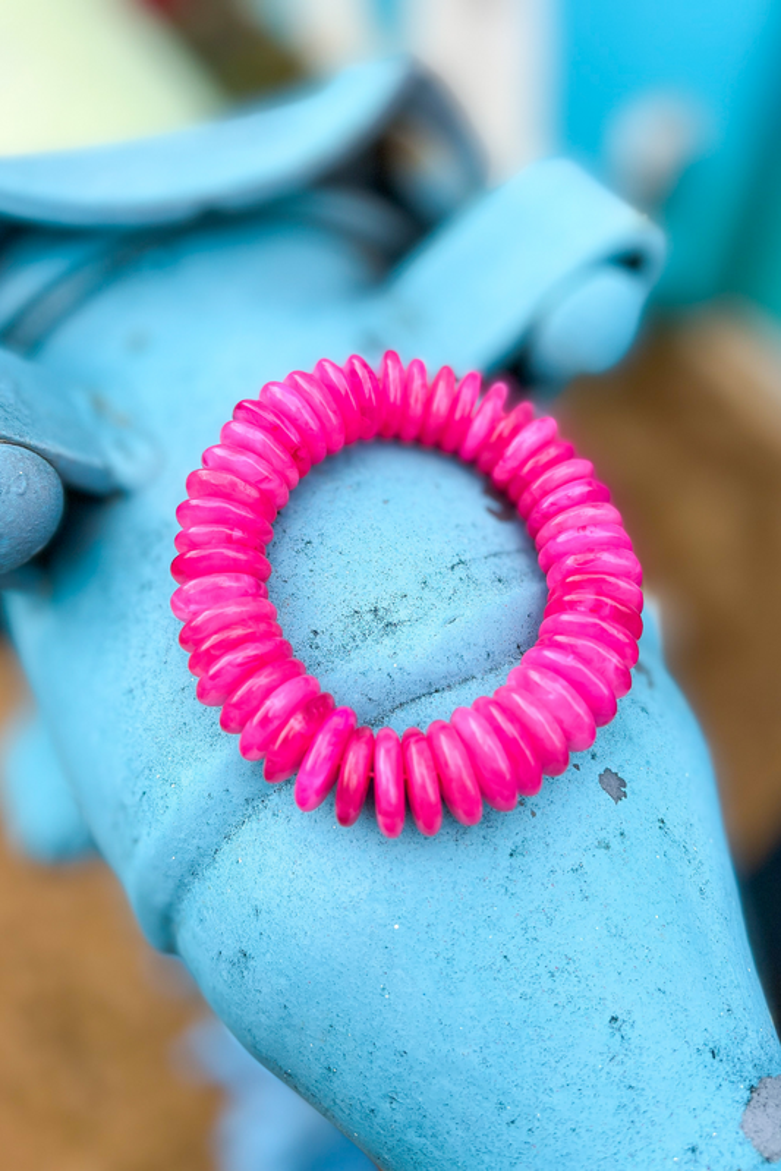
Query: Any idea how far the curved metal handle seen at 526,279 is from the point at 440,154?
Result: 8.3 centimetres.
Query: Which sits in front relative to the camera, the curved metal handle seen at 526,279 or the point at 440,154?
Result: The curved metal handle seen at 526,279.
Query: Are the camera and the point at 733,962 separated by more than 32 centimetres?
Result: No.
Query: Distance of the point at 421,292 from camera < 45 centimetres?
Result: Yes.
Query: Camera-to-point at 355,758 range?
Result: 15.3 centimetres.
